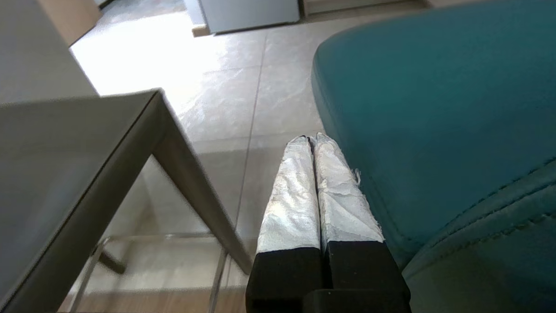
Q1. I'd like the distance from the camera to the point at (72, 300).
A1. 82.8 cm

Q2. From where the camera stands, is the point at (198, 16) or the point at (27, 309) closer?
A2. the point at (27, 309)

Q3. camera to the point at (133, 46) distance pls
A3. 222.7 cm

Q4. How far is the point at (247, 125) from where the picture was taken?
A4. 130.2 cm

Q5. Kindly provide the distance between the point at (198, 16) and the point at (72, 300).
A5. 180.0 cm

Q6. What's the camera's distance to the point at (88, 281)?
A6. 86.5 cm

